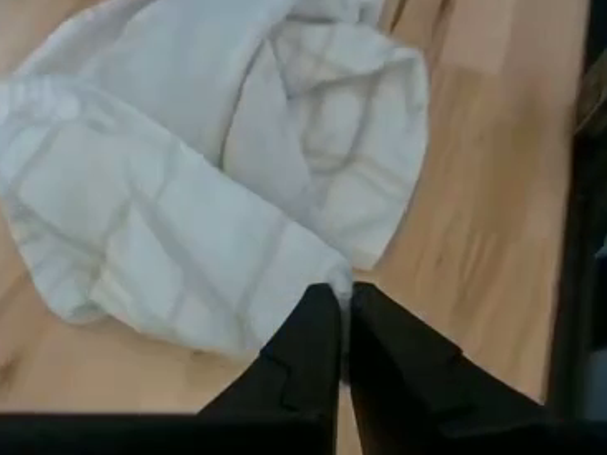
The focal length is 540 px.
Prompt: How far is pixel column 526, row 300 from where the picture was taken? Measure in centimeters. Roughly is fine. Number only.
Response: 32

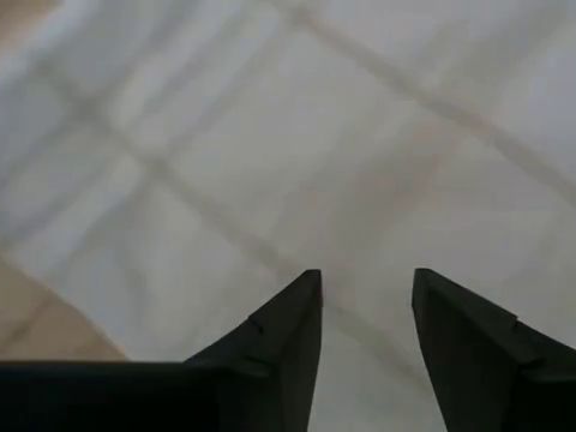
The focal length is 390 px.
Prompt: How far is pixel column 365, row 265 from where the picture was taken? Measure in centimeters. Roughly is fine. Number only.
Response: 14

